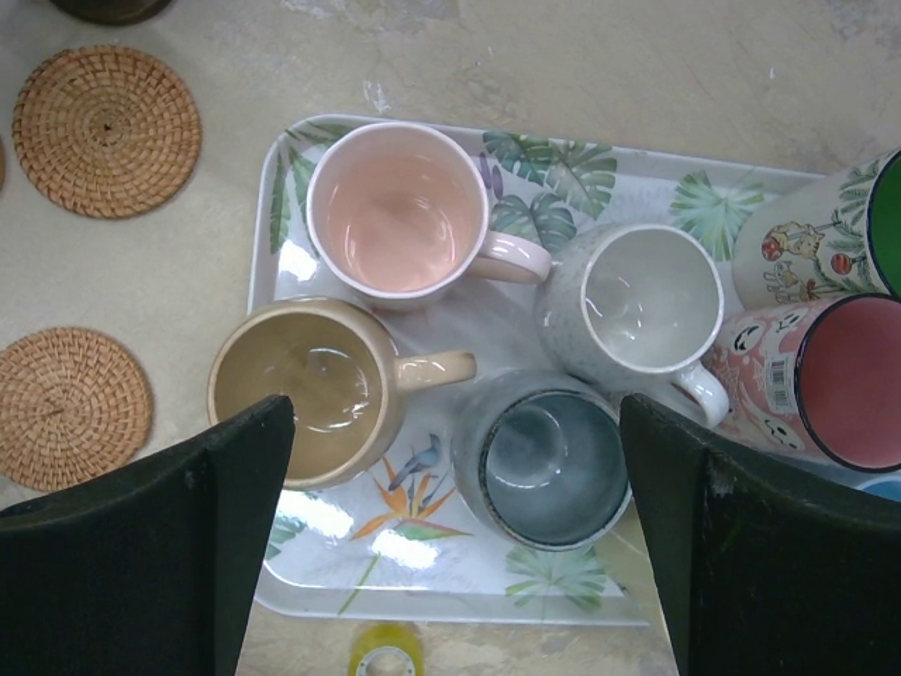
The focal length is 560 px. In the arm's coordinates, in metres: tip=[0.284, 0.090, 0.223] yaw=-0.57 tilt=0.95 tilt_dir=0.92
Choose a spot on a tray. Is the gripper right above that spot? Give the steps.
Tray: at (620, 176)
Where the gripper would land: (428, 391)
Offset right in the image: about 0.135 m
Offset up in the image: about 0.143 m
Image right, in the arm's axes = (cos(yaw), sin(yaw)) = (cos(-0.57), sin(-0.57)) = (0.842, -0.540)
Image up, in the arm's axes = (-sin(yaw), cos(yaw)) = (0.540, 0.842)
Move = offset right * image right + offset up * image up = 0.135 * (0.842, -0.540) + 0.143 * (0.540, 0.842) = (0.191, 0.048) m
Goal = tip + move = (0.284, 0.090) + (0.191, 0.048) = (0.475, 0.138) m
Length of the move = sqrt(0.191^2 + 0.048^2) = 0.197 m
Lined up (within 0.02 m)? 0.197 >= 0.02, so no
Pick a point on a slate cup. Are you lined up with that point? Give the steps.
Slate cup: at (553, 462)
Where the gripper would land: (428, 391)
Offset right in the image: about 0.085 m
Offset up in the image: about -0.047 m
Image right, in the arm's axes = (cos(yaw), sin(yaw)) = (cos(-0.57), sin(-0.57)) = (0.842, -0.540)
Image up, in the arm's axes = (-sin(yaw), cos(yaw)) = (0.540, 0.842)
Move = offset right * image right + offset up * image up = 0.085 * (0.842, -0.540) + (-0.047) * (0.540, 0.842) = (0.046, -0.085) m
Goal = tip + move = (0.284, 0.090) + (0.046, -0.085) = (0.330, 0.005) m
Length of the move = sqrt(0.046^2 + (-0.085)^2) = 0.097 m
Lined up (within 0.02 m)? 0.097 >= 0.02, so no
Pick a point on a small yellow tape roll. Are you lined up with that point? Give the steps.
Small yellow tape roll: at (385, 651)
Where the gripper would land: (428, 391)
Offset right in the image: about -0.022 m
Offset up in the image: about -0.162 m
Image right, in the arm's axes = (cos(yaw), sin(yaw)) = (cos(-0.57), sin(-0.57)) = (0.842, -0.540)
Image up, in the arm's axes = (-sin(yaw), cos(yaw)) = (0.540, 0.842)
Move = offset right * image right + offset up * image up = -0.022 * (0.842, -0.540) + (-0.162) * (0.540, 0.842) = (-0.106, -0.125) m
Goal = tip + move = (0.284, 0.090) + (-0.106, -0.125) = (0.178, -0.035) m
Length of the move = sqrt((-0.106)^2 + (-0.125)^2) = 0.164 m
Lined up (within 0.02 m)? 0.164 >= 0.02, so no
